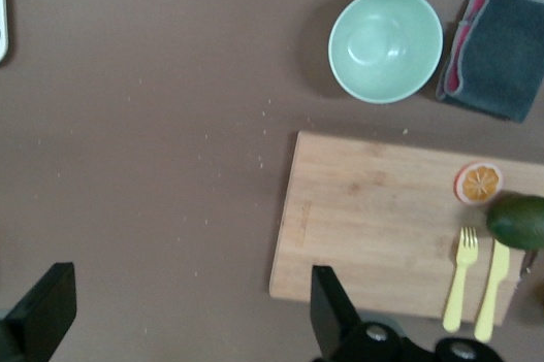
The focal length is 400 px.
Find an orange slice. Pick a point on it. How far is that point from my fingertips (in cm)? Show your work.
Where the fingertips would meet: pixel (197, 274), depth: about 16.4 cm
Orange slice: pixel (479, 182), depth: about 49.0 cm
Forward = object depth - fingertip depth = 49.0 - 16.4 = 32.6 cm
Right of the fingertips: about 32.8 cm
Down from the fingertips: about 0.5 cm
Straight-line distance = sqrt(forward^2 + right^2 + down^2) = sqrt(32.6^2 + 32.8^2 + 0.5^2) = 46.2 cm
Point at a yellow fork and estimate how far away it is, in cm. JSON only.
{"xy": [467, 251], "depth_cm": 50.9}
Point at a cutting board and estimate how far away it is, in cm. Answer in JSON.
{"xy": [373, 210], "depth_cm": 50.9}
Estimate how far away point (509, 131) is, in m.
0.49
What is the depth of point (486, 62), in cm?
45.0
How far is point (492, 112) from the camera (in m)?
0.47
